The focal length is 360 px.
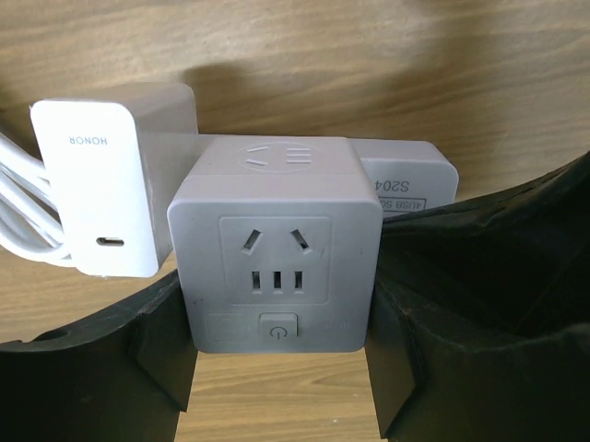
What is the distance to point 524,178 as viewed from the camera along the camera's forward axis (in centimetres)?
18.8

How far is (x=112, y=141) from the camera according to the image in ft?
0.354

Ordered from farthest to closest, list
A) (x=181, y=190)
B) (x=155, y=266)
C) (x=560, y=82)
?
(x=560, y=82), (x=155, y=266), (x=181, y=190)

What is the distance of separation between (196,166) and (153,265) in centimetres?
4.0

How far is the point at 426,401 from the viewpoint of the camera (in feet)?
0.241

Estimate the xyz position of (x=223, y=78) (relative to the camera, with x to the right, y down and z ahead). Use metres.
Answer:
(-0.036, -0.071, 0.173)

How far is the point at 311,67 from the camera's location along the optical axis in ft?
0.553

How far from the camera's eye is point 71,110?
104mm

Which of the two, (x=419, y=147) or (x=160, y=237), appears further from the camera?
(x=419, y=147)

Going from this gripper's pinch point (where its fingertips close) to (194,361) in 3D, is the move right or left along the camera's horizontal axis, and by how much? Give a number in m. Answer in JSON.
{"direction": "left", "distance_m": 0.031}

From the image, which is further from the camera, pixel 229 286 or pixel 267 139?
pixel 267 139

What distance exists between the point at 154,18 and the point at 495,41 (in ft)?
0.505

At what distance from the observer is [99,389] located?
0.218ft

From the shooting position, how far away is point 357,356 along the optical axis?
25.6cm

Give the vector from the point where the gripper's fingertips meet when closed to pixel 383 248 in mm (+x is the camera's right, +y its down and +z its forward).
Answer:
(45, -6, 15)

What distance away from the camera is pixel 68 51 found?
170 mm

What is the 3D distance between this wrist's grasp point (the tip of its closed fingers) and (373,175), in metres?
0.058

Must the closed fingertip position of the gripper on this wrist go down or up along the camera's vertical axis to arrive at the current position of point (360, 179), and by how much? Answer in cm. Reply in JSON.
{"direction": "up", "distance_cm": 3.0}

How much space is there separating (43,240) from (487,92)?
0.763 ft

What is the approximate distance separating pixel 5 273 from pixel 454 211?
275mm

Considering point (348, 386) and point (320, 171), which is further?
point (348, 386)

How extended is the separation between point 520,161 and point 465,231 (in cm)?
9.5

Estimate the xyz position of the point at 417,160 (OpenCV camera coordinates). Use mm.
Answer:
(53, -29, 160)

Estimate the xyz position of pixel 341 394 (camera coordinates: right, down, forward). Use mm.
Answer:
(34, 129, 276)

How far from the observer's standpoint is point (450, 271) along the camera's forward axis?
13.2 centimetres

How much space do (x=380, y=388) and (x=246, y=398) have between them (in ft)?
0.665

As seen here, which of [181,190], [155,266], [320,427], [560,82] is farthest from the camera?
[320,427]
